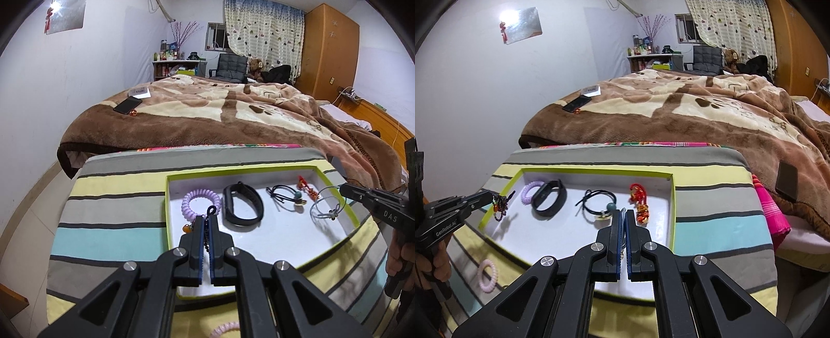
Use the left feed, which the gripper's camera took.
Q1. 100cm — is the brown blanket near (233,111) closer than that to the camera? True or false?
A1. True

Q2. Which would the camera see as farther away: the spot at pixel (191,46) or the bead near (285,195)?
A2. spot at pixel (191,46)

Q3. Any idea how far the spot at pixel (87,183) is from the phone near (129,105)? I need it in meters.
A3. 0.549

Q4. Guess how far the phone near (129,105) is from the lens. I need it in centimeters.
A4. 61.8

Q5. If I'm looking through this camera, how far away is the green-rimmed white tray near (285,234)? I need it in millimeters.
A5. 183

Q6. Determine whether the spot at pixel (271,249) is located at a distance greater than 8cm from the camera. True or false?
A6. True

